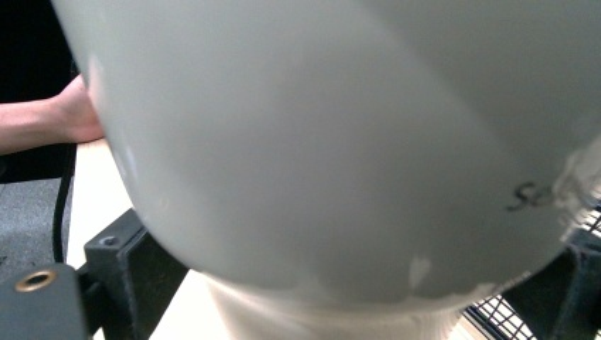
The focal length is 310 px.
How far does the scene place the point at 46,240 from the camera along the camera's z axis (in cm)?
109.6

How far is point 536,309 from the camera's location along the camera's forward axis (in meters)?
0.068

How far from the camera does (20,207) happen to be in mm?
1232

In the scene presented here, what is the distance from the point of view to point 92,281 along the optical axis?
65mm

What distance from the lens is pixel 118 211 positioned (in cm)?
27.2

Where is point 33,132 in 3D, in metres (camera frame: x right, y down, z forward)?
(-0.293, -0.041, 0.336)

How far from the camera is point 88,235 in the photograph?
0.808 feet

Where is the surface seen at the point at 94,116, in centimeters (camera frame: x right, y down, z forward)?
(-24.2, -6.2, 36.0)

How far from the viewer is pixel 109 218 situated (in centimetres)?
26.4

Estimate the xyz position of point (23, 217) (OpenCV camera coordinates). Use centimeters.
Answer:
(-107.3, 18.5, 118.6)

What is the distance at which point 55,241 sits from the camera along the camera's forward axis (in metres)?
0.443

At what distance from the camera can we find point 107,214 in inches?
10.59
